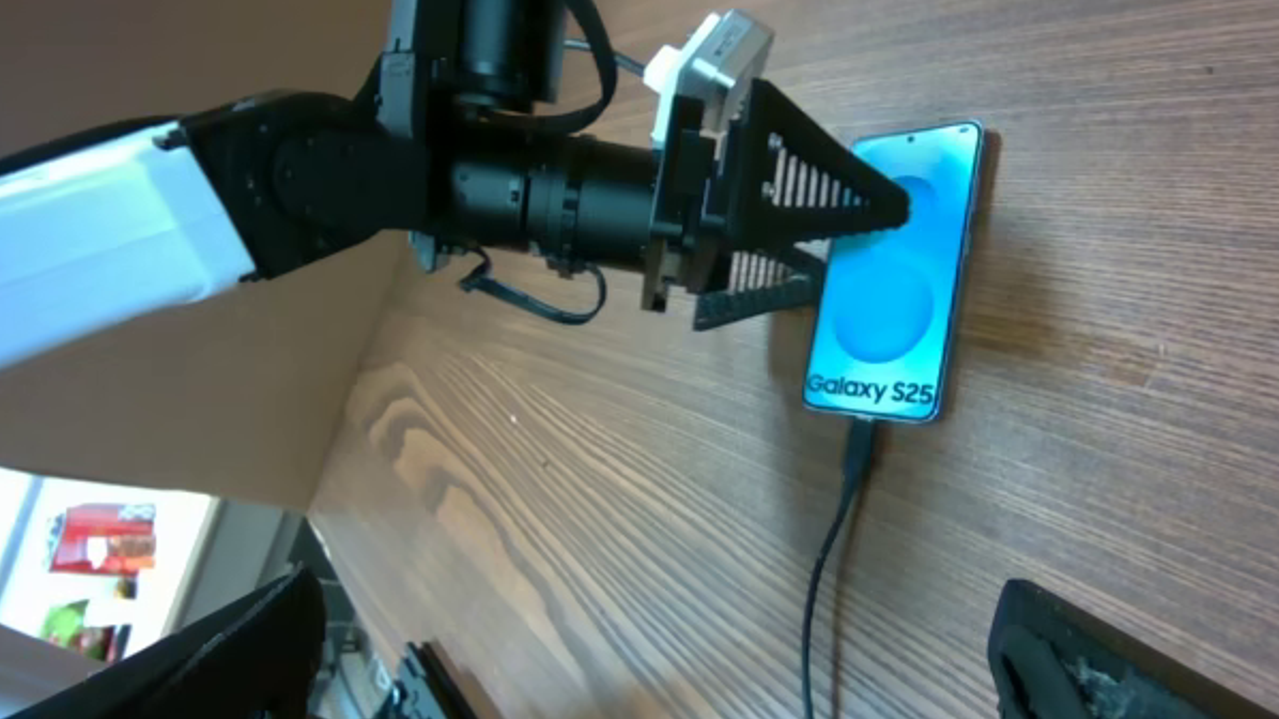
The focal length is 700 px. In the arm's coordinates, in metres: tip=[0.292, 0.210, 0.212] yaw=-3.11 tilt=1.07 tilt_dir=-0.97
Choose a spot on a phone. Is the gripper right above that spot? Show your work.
Phone: pixel (886, 309)
Going straight down, the gripper lands at: (1106, 637)
Offset right in the picture ≈ -0.060 m
Offset up in the picture ≈ 0.147 m
Picture right, in the arm's axes = (cos(yaw), sin(yaw)) = (cos(-3.11), sin(-3.11)) = (-1.000, -0.032)
Picture up, in the arm's axes = (-sin(yaw), cos(yaw)) = (0.032, -1.000)
Move = offset right × picture right + offset up × picture up = -0.060 × (-1.000, -0.032) + 0.147 × (0.032, -1.000) = (0.065, -0.145) m
Target = tip + move = (0.292, 0.210) + (0.065, -0.145) = (0.357, 0.065) m
Distance to move = √(0.065² + (-0.145)²) = 0.159 m
Lined up (within 0.02 m)? 0.159 ≥ 0.02, so no
